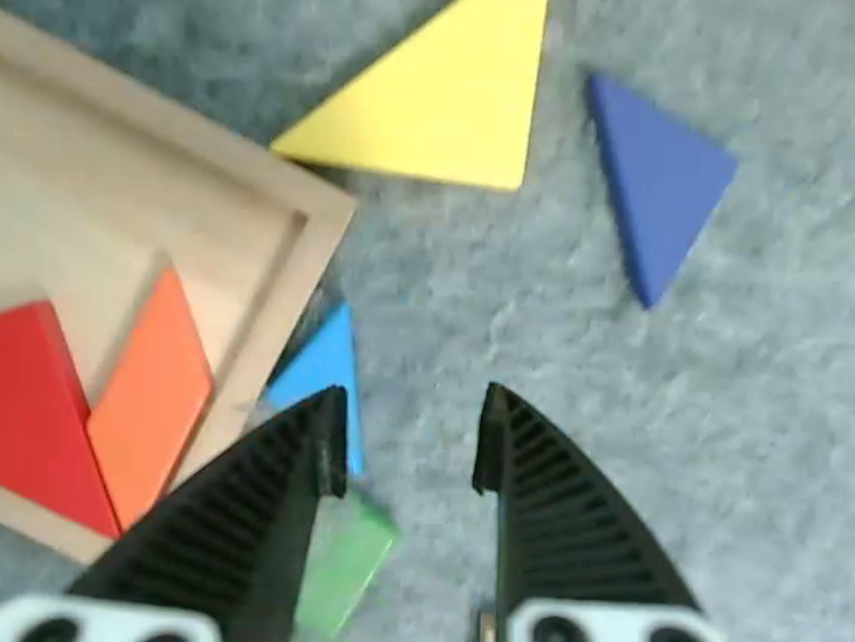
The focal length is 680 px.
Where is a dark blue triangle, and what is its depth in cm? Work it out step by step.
Pixel: (660, 175)
Edge pixels: (609, 193), (734, 164)
Size in pixels = √((734 - 609)² + (193 - 164)²) = 128 px
Actual size ≈ 3.4 cm
Distance = focal length · actual size / size in pixels = 680 · 3.4 / 128 = 18.1 cm
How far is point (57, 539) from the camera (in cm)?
18.2
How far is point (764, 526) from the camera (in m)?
0.200
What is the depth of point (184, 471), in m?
0.185
